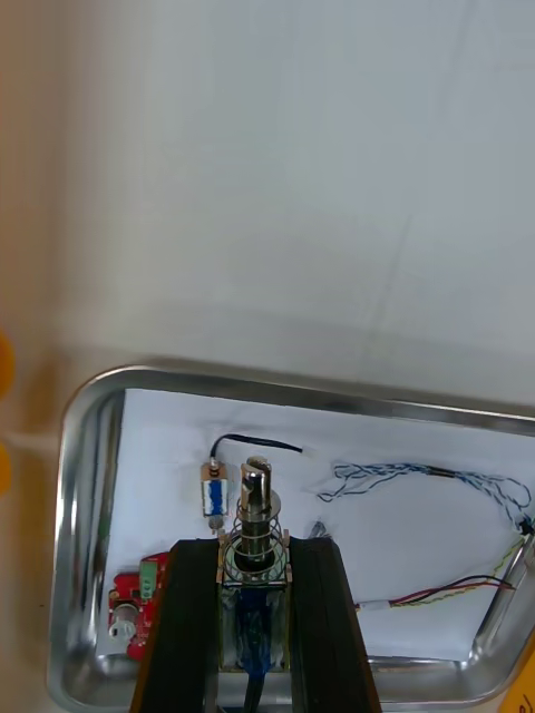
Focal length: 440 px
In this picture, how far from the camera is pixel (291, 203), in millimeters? Roughly 224 mm.
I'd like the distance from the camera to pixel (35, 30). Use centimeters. Roughly 18.5 cm.
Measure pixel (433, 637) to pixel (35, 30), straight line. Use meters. Just about 0.472 m.
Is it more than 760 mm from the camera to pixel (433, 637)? no
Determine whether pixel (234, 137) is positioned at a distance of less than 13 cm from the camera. no
